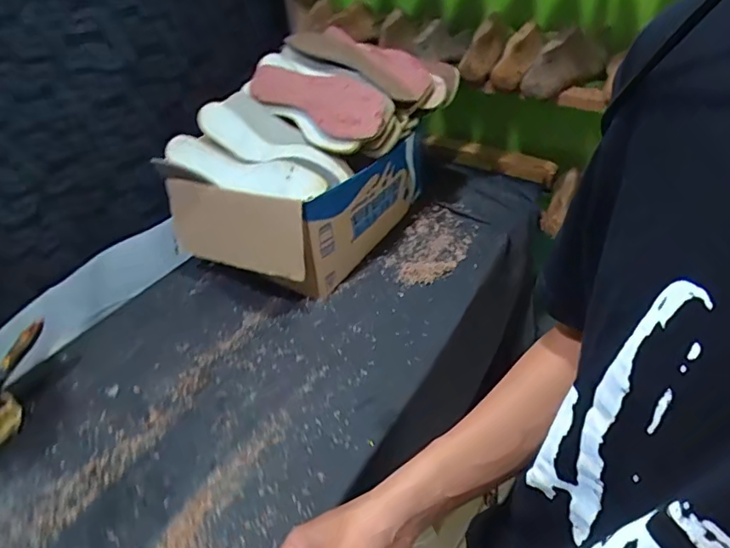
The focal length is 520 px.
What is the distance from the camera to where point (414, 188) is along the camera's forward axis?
0.961 metres

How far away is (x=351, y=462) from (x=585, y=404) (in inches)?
14.04

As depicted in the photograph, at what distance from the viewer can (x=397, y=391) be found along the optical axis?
655 millimetres

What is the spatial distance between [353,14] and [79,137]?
1.698 feet

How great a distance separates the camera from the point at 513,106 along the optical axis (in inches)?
51.01

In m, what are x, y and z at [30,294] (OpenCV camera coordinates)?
(-0.549, 0.034, 0.852)

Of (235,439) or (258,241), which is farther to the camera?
(258,241)

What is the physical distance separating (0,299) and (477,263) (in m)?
0.745

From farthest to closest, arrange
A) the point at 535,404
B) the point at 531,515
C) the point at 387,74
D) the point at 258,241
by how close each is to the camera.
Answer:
the point at 258,241 → the point at 387,74 → the point at 535,404 → the point at 531,515

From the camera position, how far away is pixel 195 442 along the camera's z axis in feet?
2.011

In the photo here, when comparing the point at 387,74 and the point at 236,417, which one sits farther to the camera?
the point at 387,74

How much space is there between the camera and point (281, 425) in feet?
2.041

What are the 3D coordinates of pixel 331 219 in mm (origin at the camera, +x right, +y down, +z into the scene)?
(-46, -76, 723)

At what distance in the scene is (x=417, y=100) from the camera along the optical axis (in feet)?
2.553

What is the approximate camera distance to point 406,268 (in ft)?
2.717

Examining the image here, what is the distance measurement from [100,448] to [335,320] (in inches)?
13.34

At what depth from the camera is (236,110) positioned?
74.2 cm

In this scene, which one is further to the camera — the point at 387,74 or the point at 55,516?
the point at 387,74

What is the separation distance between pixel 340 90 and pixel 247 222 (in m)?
0.242

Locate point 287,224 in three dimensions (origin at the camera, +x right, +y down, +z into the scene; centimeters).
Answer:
(-12.7, -8.1, 85.1)

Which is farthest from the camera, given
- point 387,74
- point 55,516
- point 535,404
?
point 387,74

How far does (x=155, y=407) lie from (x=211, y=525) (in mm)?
205

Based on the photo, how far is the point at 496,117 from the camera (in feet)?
4.185
